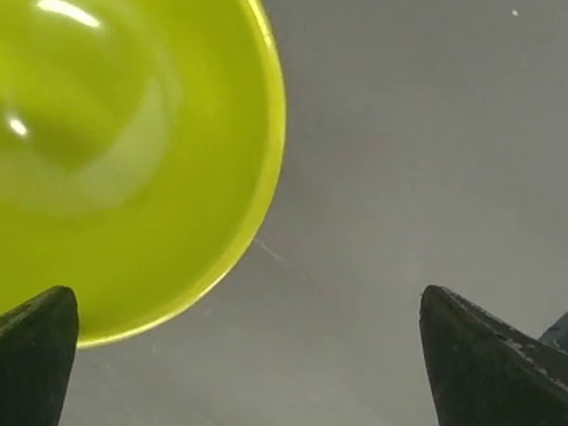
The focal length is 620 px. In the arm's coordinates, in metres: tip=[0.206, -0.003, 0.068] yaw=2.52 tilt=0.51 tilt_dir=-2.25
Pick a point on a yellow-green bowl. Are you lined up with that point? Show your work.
Yellow-green bowl: at (19, 75)
Going straight down, the gripper lands at: (245, 212)
Gap right in the picture ≈ -0.064 m
Gap up in the picture ≈ 0.045 m
Picture right, in the arm's axes = (cos(yaw), sin(yaw)) = (cos(2.52), sin(2.52)) = (-0.813, 0.582)
Picture up, in the arm's axes = (-sin(yaw), cos(yaw)) = (-0.582, -0.813)
Move = gap right × picture right + gap up × picture up = -0.064 × (-0.813, 0.582) + 0.045 × (-0.582, -0.813) = (0.026, -0.074) m
Goal = tip + move = (0.206, -0.003) + (0.026, -0.074) = (0.232, -0.077) m
Length of the move = √(0.026² + (-0.074)²) = 0.078 m
Lined up (within 0.02 m)? 0.078 ≥ 0.02, so no
